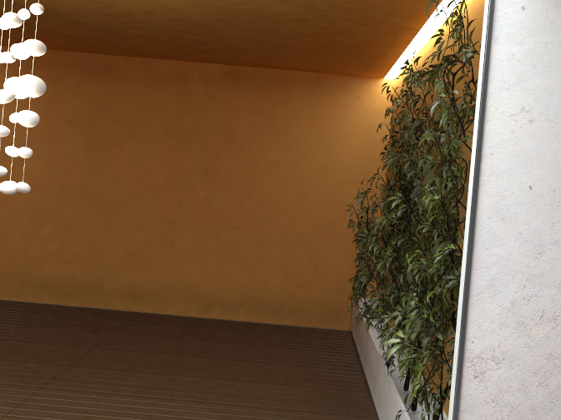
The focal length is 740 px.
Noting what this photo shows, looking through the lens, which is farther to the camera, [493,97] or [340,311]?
[340,311]

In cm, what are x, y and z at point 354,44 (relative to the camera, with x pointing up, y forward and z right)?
(152, 675, 68)

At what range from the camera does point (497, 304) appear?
9.87 ft

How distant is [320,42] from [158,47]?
2.04 metres

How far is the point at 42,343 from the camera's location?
688 cm

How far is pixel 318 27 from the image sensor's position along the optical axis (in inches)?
242

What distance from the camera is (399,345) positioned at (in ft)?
10.3

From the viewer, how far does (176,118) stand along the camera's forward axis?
8.74 metres

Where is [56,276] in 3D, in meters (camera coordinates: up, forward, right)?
(-0.78, 8.85, -2.65)

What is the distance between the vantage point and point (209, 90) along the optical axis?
871 centimetres

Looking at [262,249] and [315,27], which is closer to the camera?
[315,27]

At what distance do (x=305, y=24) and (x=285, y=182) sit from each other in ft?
9.56

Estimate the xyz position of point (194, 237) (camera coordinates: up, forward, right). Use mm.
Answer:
(-328, 8780, -1009)

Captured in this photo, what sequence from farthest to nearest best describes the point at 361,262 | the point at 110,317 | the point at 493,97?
the point at 110,317 > the point at 361,262 > the point at 493,97

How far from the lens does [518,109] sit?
2.98 metres

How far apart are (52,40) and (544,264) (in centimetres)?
653

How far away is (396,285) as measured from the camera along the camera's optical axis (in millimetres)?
4411

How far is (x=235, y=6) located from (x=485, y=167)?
3.24 m

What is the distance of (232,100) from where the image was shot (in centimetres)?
871

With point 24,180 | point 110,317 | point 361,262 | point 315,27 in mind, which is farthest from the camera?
point 24,180

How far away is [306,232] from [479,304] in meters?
5.75

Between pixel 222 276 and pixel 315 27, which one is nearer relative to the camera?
pixel 315 27

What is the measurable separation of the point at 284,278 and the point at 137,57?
3.14 meters
